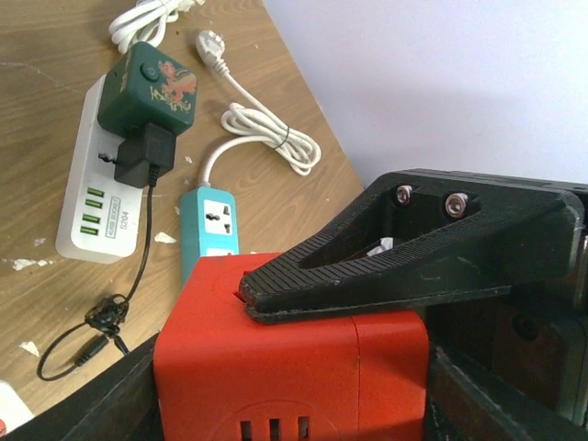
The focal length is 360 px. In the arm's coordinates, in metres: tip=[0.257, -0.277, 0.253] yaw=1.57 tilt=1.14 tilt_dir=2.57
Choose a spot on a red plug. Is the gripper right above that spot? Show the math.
Red plug: pixel (276, 367)
Spot straight below the gripper: (295, 353)
Gap right in the picture ~ -0.018 m
Gap up in the picture ~ -0.005 m
Picture right, in the arm's axes = (cos(yaw), sin(yaw)) = (cos(1.57), sin(1.57)) = (0.001, 1.000)
Picture up, in the arm's axes = (-sin(yaw), cos(yaw)) = (-1.000, 0.001)
Move = gap right * picture right + gap up * picture up = -0.018 * (0.001, 1.000) + (-0.005) * (-1.000, 0.001) = (0.005, -0.018) m
New position = tip + move = (0.257, -0.277) + (0.005, -0.018) = (0.262, -0.295) m
Length of the move = sqrt(0.005**2 + (-0.018)**2) = 0.019 m
Lined up (within 0.02 m)? 0.019 < 0.02, so yes
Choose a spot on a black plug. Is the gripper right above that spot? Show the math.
Black plug: pixel (147, 156)
Spot straight below the gripper: (295, 353)
Gap right in the picture ~ 0.019 m (as if seen from straight overhead; perspective puts the point's pixel left of the landing spot)
Gap up in the picture ~ 0.148 m
Picture right, in the arm's axes = (cos(yaw), sin(yaw)) = (cos(1.57), sin(1.57)) = (0.001, 1.000)
Picture up, in the arm's axes = (-sin(yaw), cos(yaw)) = (-1.000, 0.001)
Move = gap right * picture right + gap up * picture up = 0.019 * (0.001, 1.000) + 0.148 * (-1.000, 0.001) = (-0.148, 0.019) m
New position = tip + move = (0.257, -0.277) + (-0.148, 0.019) = (0.109, -0.258) m
Length of the move = sqrt((-0.148)**2 + 0.019**2) = 0.149 m
Lined up (within 0.02 m)? 0.149 >= 0.02, so no
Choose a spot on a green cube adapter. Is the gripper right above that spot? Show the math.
Green cube adapter: pixel (147, 87)
Spot straight below the gripper: (295, 353)
Gap right in the picture ~ 0.004 m
Gap up in the picture ~ 0.194 m
Picture right, in the arm's axes = (cos(yaw), sin(yaw)) = (cos(1.57), sin(1.57)) = (0.001, 1.000)
Picture up, in the arm's axes = (-sin(yaw), cos(yaw)) = (-1.000, 0.001)
Move = gap right * picture right + gap up * picture up = 0.004 * (0.001, 1.000) + 0.194 * (-1.000, 0.001) = (-0.194, 0.004) m
New position = tip + move = (0.257, -0.277) + (-0.194, 0.004) = (0.063, -0.273) m
Length of the move = sqrt((-0.194)**2 + 0.004**2) = 0.194 m
Lined up (within 0.02 m)? 0.194 >= 0.02, so no
